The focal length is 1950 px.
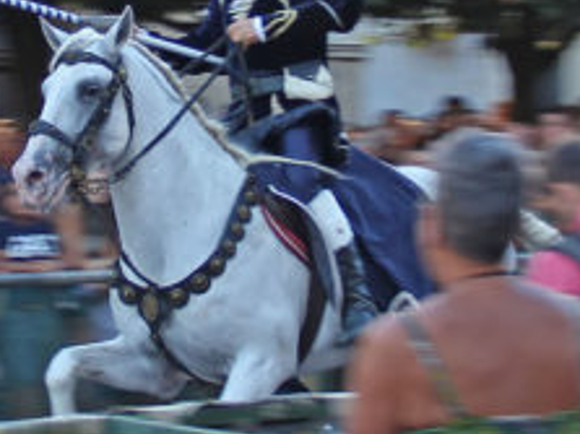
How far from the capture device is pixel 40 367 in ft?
28.3

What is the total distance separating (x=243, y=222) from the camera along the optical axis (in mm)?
7710

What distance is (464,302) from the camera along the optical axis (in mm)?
3484

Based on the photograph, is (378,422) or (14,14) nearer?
(378,422)

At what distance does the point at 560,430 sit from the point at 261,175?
14.6 feet

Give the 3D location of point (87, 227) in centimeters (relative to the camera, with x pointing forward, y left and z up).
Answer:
(1220, 127, -7)

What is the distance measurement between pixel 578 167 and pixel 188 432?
4.79 feet

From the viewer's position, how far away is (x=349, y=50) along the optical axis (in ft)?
91.1

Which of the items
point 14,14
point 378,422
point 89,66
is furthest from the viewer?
point 14,14

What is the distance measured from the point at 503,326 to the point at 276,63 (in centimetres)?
475

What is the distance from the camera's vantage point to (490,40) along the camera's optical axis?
18.7m

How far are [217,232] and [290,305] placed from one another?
0.43m

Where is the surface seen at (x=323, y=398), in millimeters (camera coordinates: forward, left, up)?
(5073, -87, -470)

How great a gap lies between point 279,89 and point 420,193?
0.79 meters

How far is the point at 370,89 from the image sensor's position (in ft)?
96.7

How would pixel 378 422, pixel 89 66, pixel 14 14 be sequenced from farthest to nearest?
pixel 14 14 > pixel 89 66 > pixel 378 422

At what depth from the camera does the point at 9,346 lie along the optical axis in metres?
8.57

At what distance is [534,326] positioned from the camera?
11.6 feet

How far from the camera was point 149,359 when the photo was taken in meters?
7.87

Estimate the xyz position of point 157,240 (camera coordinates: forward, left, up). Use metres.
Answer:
(7.65, 0.52, -0.09)

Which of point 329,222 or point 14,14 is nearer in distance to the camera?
point 329,222

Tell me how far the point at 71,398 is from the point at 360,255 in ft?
4.36

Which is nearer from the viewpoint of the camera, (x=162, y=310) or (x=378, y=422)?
(x=378, y=422)
